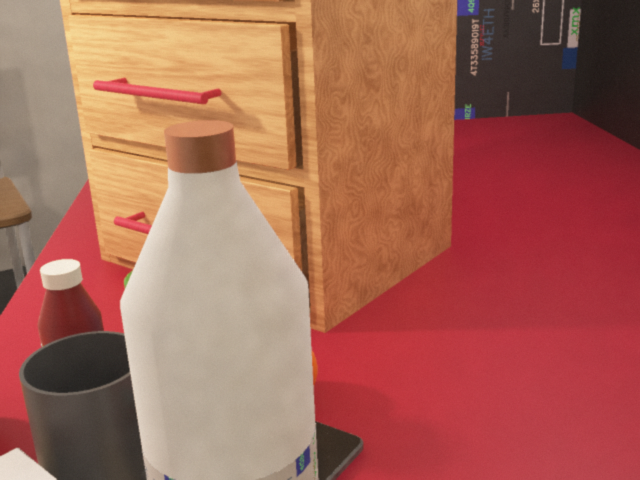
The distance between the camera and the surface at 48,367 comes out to 57cm.
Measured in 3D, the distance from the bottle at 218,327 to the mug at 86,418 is 24cm.
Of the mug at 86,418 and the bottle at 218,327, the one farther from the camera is the mug.
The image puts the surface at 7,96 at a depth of 267cm.
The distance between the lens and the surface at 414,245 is 92cm.
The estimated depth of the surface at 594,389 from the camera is 68cm.
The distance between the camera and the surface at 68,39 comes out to 90cm.
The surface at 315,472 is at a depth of 39cm.
